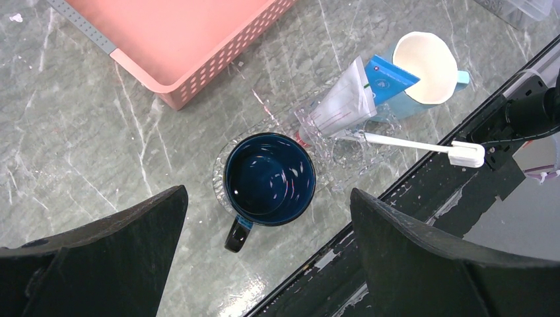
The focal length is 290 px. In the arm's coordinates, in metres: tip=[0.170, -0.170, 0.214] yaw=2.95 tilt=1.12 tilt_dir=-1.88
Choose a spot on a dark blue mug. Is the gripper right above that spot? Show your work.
Dark blue mug: at (269, 178)
Going straight down, the gripper lands at: (241, 205)
Gap right in the picture ≈ 0.041 m
Gap up in the picture ≈ 0.037 m
Picture right, in the arm's axes = (cos(yaw), sin(yaw)) = (cos(2.95), sin(2.95)) = (-0.982, 0.190)
Picture up, in the arm's axes = (-sin(yaw), cos(yaw)) = (-0.190, -0.982)
Move = gap right · picture right + gap up · picture up = 0.041 · (-0.982, 0.190) + 0.037 · (-0.190, -0.982) = (-0.047, -0.029) m
Goal = tip + move = (0.170, -0.170) + (-0.047, -0.029) = (0.123, -0.199) m
Length of the move = √((-0.047)² + (-0.029)²) = 0.055 m
Lined up (within 0.02 m)? 0.055 ≥ 0.02, so no
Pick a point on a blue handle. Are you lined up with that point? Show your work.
Blue handle: at (463, 77)
Going straight down, the gripper lands at: (241, 205)
Gap right in the picture ≈ 0.246 m
Gap up in the picture ≈ 0.151 m
Picture right, in the arm's axes = (cos(yaw), sin(yaw)) = (cos(2.95), sin(2.95)) = (-0.982, 0.190)
Picture up, in the arm's axes = (-sin(yaw), cos(yaw)) = (-0.190, -0.982)
Move = gap right · picture right + gap up · picture up = 0.246 · (-0.982, 0.190) + 0.151 · (-0.190, -0.982) = (-0.270, -0.102) m
Goal = tip + move = (0.170, -0.170) + (-0.270, -0.102) = (-0.100, -0.272) m
Length of the move = √((-0.270)² + (-0.102)²) = 0.289 m
Lined up (within 0.02 m)? 0.289 ≥ 0.02, so no
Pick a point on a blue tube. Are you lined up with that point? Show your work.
Blue tube: at (389, 74)
Going straight down, the gripper lands at: (241, 205)
Gap right in the picture ≈ 0.117 m
Gap up in the picture ≈ 0.113 m
Picture right, in the arm's axes = (cos(yaw), sin(yaw)) = (cos(2.95), sin(2.95)) = (-0.982, 0.190)
Picture up, in the arm's axes = (-sin(yaw), cos(yaw)) = (-0.190, -0.982)
Move = gap right · picture right + gap up · picture up = 0.117 · (-0.982, 0.190) + 0.113 · (-0.190, -0.982) = (-0.136, -0.089) m
Goal = tip + move = (0.170, -0.170) + (-0.136, -0.089) = (0.034, -0.259) m
Length of the move = √((-0.136)² + (-0.089)²) = 0.163 m
Lined up (within 0.02 m)? 0.163 ≥ 0.02, so no
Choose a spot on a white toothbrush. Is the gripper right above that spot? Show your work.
White toothbrush: at (409, 142)
Going straight down, the gripper lands at: (241, 205)
Gap right in the picture ≈ 0.169 m
Gap up in the picture ≈ 0.067 m
Picture right, in the arm's axes = (cos(yaw), sin(yaw)) = (cos(2.95), sin(2.95)) = (-0.982, 0.190)
Picture up, in the arm's axes = (-sin(yaw), cos(yaw)) = (-0.190, -0.982)
Move = gap right · picture right + gap up · picture up = 0.169 · (-0.982, 0.190) + 0.067 · (-0.190, -0.982) = (-0.179, -0.034) m
Goal = tip + move = (0.170, -0.170) + (-0.179, -0.034) = (-0.009, -0.204) m
Length of the move = √((-0.179)² + (-0.034)²) = 0.182 m
Lined up (within 0.02 m)? 0.182 ≥ 0.02, so no
